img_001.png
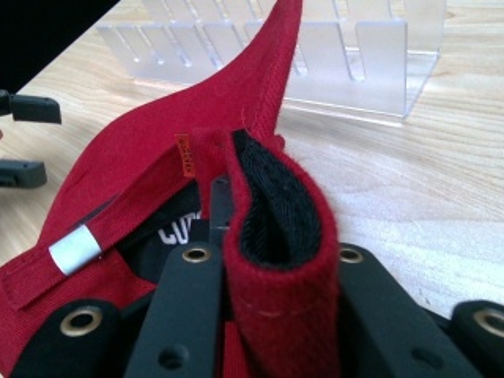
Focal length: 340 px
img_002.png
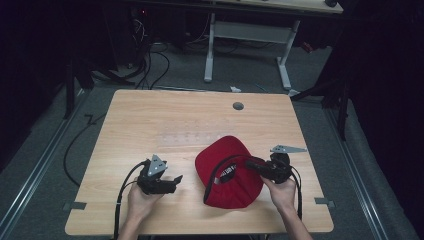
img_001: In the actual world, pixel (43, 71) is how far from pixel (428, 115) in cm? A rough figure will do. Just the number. 53
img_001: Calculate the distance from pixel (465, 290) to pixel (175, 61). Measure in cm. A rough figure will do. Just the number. 28
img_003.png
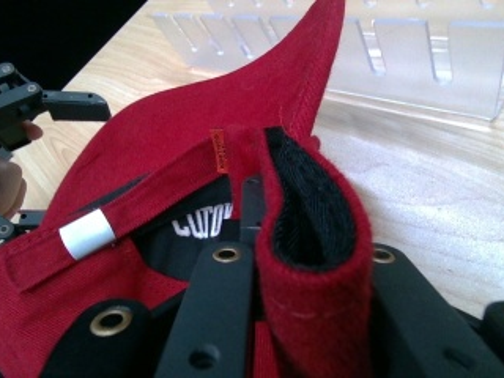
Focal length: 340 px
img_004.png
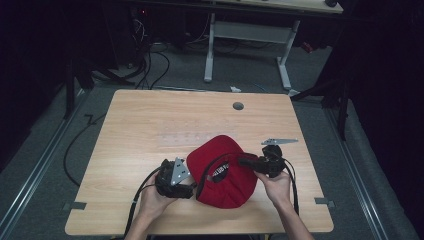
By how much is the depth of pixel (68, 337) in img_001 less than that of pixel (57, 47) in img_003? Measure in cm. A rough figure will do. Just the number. 61
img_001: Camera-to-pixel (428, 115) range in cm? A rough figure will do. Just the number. 22
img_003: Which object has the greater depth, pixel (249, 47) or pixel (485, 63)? pixel (249, 47)
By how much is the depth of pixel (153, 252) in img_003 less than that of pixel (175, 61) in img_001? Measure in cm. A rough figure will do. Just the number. 12
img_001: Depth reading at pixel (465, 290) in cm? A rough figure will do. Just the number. 16
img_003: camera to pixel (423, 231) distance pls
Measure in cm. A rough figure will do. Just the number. 19
